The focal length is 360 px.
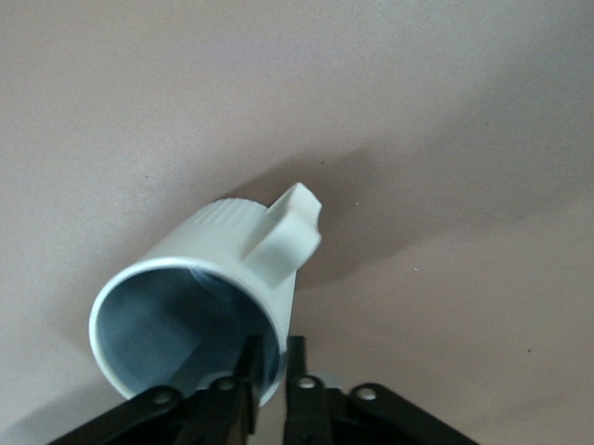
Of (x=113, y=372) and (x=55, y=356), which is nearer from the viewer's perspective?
(x=113, y=372)

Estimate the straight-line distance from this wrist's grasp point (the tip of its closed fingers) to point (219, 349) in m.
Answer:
0.050

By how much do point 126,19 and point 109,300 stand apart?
15.5cm

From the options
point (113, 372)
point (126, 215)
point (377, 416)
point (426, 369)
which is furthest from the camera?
point (426, 369)

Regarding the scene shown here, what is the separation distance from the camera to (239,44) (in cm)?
20.1

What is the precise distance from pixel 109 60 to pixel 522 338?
322 mm

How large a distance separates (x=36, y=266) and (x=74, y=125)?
0.381 ft

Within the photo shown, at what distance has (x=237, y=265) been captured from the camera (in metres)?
0.144

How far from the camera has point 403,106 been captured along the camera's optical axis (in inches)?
8.00

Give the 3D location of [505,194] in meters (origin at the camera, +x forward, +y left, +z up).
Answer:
(0.215, -0.124, 0.018)

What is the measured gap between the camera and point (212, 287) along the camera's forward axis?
0.226 metres

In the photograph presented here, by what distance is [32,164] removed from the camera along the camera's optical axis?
0.235 meters

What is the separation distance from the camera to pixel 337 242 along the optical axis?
0.237 m

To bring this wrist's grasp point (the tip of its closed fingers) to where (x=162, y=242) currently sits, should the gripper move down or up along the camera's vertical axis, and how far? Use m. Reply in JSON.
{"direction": "up", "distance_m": 0.051}

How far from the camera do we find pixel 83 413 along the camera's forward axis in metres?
0.316

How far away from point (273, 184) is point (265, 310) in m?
0.105

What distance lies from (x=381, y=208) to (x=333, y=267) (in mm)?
52

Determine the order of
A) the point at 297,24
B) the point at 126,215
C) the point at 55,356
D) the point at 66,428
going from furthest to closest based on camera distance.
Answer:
1. the point at 66,428
2. the point at 55,356
3. the point at 126,215
4. the point at 297,24

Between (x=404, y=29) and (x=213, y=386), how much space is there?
0.631ft

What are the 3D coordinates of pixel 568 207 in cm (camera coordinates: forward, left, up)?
(21.3, -16.2, 1.0)

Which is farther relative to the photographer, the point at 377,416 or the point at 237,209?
the point at 237,209

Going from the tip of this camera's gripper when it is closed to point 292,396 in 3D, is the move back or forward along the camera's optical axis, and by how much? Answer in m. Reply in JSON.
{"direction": "back", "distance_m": 0.052}

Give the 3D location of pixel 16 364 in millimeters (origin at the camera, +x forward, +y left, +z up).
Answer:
(304, 241, -120)

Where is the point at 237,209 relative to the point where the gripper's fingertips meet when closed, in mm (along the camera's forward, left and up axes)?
(39, 24, 68)

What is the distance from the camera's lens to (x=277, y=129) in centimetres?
21.5

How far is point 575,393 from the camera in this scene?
26.1cm
